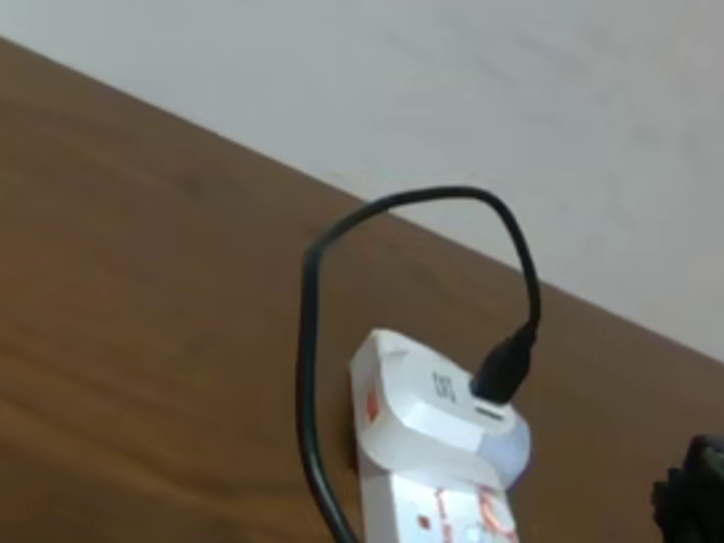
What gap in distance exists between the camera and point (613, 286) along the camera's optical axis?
0.692 metres

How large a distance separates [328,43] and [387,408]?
309 mm

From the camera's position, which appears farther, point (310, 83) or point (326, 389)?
point (310, 83)

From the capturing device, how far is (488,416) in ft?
1.221

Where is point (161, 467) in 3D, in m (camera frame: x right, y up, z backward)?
(-0.079, -0.077, -0.335)

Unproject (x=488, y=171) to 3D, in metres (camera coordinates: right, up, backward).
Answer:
(0.087, 0.072, -0.638)

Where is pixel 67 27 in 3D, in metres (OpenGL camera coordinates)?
(-0.202, 0.168, -0.563)

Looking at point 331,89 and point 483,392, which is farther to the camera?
point 331,89

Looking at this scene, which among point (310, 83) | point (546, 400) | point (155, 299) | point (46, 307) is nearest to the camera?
point (46, 307)

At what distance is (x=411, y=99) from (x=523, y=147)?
3.43 inches

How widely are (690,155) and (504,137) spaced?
5.10 inches

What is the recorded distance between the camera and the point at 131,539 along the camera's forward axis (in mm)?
301

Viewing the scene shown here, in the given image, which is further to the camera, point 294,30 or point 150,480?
point 294,30

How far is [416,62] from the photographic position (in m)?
0.594

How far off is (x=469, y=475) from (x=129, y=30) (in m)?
0.375

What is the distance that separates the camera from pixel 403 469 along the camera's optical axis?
364 mm

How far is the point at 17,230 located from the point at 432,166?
32.0 centimetres

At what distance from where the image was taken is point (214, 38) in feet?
1.885

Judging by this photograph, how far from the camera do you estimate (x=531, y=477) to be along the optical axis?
0.467 metres

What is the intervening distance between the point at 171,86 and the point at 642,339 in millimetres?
394

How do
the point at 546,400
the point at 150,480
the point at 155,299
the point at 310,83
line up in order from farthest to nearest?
the point at 310,83 > the point at 546,400 > the point at 155,299 > the point at 150,480

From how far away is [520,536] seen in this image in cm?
42.0

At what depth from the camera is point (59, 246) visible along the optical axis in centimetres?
41.2
